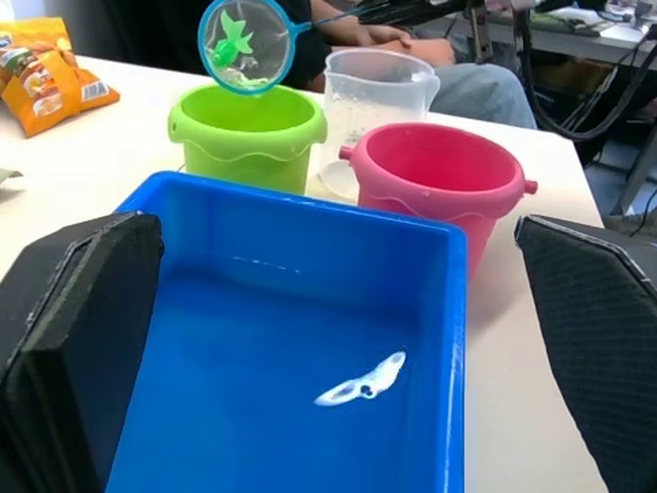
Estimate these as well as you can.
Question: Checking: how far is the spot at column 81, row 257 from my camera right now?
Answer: approximately 6.8 cm

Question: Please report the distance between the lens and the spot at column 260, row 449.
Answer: approximately 24.1 cm

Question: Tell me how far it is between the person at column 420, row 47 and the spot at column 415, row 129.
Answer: approximately 64.1 cm

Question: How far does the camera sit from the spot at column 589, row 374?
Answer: approximately 7.7 cm

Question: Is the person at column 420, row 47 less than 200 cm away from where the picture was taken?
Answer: yes

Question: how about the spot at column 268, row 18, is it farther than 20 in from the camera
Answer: no

